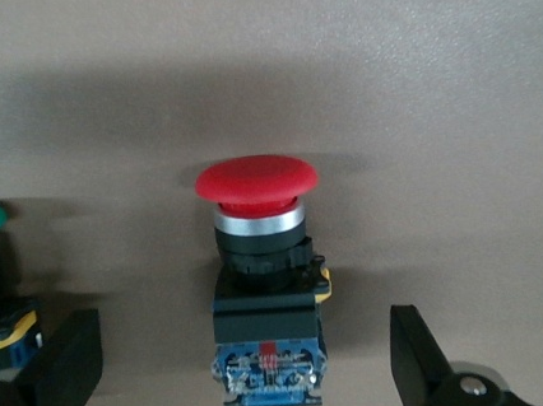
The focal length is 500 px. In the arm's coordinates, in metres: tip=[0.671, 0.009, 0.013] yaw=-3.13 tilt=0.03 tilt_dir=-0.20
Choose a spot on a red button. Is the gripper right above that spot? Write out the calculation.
Red button: pixel (259, 289)
Going straight down, the gripper lands at: (245, 316)
Gap right in the picture ≈ 0.004 m
Gap up in the picture ≈ 0.010 m
Picture right, in the arm's axes = (cos(yaw), sin(yaw)) = (cos(-3.13), sin(-3.13)) = (-1.000, -0.012)
Picture up, in the arm's axes = (-sin(yaw), cos(yaw)) = (0.012, -1.000)
Move = gap right × picture right + gap up × picture up = 0.004 × (-1.000, -0.012) + 0.010 × (0.012, -1.000) = (-0.004, -0.010) m
Goal = tip + move = (0.671, 0.009) + (-0.004, -0.010) = (0.667, -0.001) m
Distance to move = √((-0.004)² + (-0.010)²) = 0.011 m
Lined up (within 0.02 m)? 0.011 < 0.02, so yes
